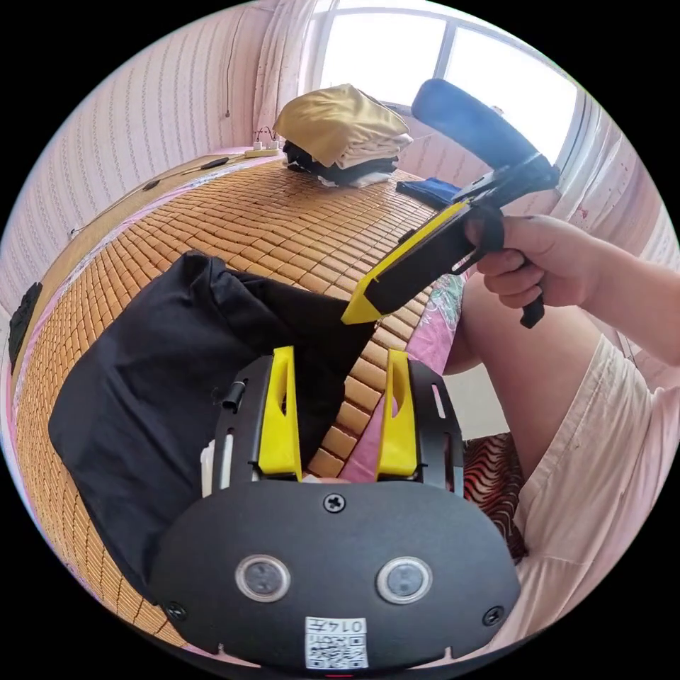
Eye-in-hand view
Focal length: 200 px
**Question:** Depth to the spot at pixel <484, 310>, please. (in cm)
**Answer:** The camera is 31.1 centimeters from the spot at pixel <484, 310>.

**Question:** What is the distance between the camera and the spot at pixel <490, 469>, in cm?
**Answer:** Roughly 25.4 centimeters from the viewpoint.

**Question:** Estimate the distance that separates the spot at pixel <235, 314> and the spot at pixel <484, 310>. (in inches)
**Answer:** Somewhere around 15.8 inches.

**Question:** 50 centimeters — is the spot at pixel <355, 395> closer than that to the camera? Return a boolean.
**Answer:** true

